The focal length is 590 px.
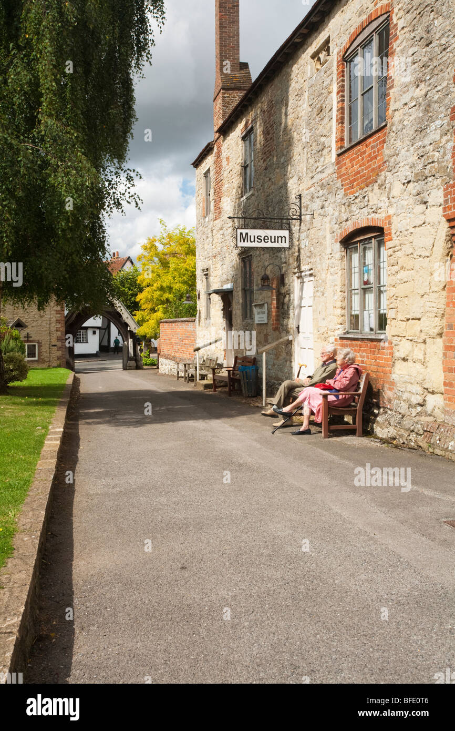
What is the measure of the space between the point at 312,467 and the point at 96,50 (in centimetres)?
1005

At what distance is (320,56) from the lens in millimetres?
12219

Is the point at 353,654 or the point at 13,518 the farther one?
the point at 13,518

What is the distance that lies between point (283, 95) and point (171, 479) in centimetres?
1092

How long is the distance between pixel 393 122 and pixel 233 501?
250 inches

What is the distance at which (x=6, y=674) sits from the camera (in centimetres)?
252

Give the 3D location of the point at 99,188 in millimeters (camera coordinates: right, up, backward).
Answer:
(-2563, 3538, -11828)

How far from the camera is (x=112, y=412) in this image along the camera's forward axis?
1325cm

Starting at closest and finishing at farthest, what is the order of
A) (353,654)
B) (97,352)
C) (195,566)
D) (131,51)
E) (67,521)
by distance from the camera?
(353,654), (195,566), (67,521), (131,51), (97,352)

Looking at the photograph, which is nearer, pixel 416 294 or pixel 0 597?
pixel 0 597

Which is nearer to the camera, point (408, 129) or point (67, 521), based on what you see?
point (67, 521)

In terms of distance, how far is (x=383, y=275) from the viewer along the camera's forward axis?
9703 mm

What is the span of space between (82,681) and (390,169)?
327 inches

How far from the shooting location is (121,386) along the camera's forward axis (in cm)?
2230

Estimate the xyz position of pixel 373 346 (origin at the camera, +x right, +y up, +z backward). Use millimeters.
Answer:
(2403, 315, -9734)

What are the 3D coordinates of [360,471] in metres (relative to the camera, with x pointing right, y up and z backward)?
(1.55, -1.24, -6.91)

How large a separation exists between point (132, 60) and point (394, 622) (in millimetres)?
13628

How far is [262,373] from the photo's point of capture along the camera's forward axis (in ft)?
47.8

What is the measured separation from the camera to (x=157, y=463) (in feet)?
24.6

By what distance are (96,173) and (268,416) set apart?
5788mm

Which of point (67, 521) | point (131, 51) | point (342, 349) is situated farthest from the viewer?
point (131, 51)

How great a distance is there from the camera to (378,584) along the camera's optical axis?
383 centimetres

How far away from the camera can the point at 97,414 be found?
12906 mm
